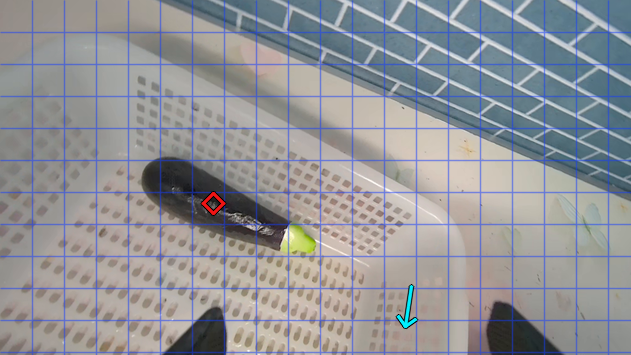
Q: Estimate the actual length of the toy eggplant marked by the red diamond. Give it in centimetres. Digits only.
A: 15.4
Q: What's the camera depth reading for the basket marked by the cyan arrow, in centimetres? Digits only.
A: 26.8
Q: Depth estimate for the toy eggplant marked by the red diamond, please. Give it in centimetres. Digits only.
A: 26.6
